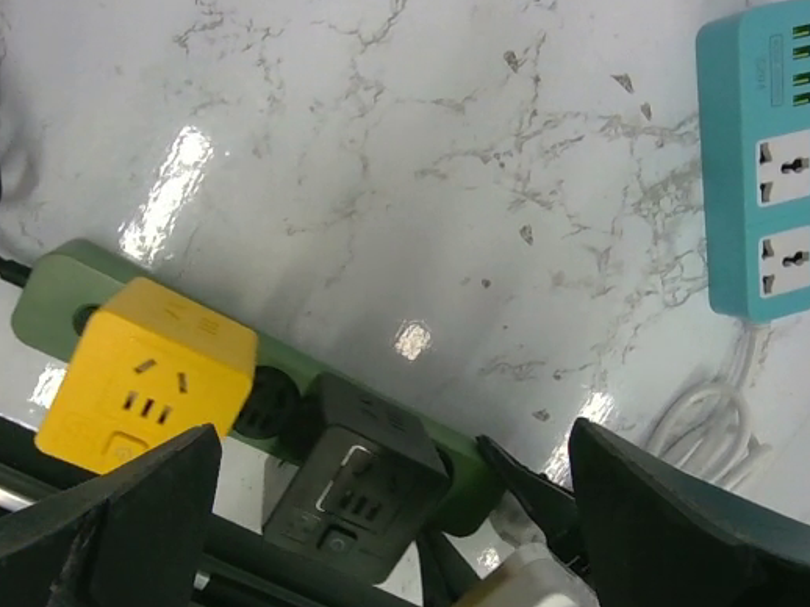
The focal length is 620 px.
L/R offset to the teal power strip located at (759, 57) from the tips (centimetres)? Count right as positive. 17.7
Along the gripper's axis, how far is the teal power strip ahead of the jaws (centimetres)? 22.0
